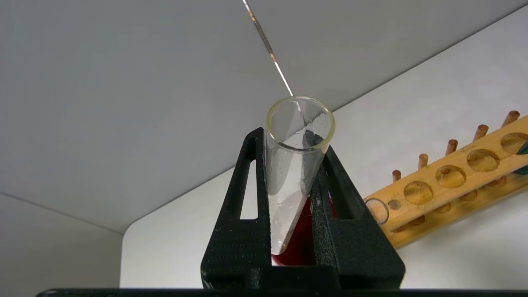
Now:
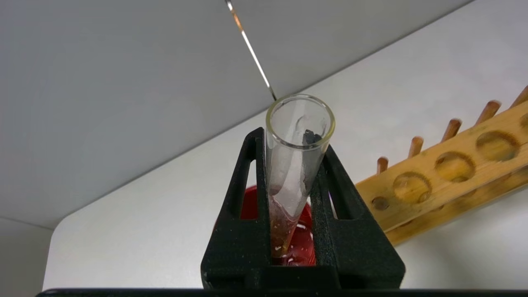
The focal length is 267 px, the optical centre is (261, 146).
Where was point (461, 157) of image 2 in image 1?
[456, 169]
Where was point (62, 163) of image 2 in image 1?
[136, 179]
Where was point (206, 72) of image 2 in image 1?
[251, 104]
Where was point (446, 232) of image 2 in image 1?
[453, 230]
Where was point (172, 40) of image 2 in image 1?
[227, 82]
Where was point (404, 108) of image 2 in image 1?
[416, 127]
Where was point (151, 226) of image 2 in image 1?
[205, 230]
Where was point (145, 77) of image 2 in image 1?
[205, 110]
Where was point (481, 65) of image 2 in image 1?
[482, 89]
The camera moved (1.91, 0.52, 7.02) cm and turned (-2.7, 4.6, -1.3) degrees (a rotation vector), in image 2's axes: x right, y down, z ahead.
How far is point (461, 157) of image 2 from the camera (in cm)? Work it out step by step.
In image 1: (456, 169)
Lens distortion: small
With the camera's turn undone = (456, 169) rotated by (2.7, -4.6, 1.3) degrees = (424, 159)
Shift in x = 424 - 461 = -37 px
Pixels from centre = 424 - 261 = 163 px
Depth = (focal length * move right - pixels from centre * move ahead) / shift = (267 * 1.91 - 163 * 7.02) / (-37) = (509.97 - 1144.26) / (-37) = -634.29 / (-37) = 17.1 cm
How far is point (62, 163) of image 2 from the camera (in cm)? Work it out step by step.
In image 1: (136, 179)
Lens distortion: small
With the camera's turn undone = (136, 179) rotated by (2.7, -4.6, 1.3) degrees = (109, 164)
Shift in x = 109 - 62 = 47 px
Pixels from centre = 109 - 261 = -152 px
Depth = (focal length * move right - pixels from centre * move ahead) / shift = (267 * 1.91 - (-152) * 7.02) / 47 = (509.97 - (-1067.04)) / 47 = 1577.01 / 47 = 33.6 cm
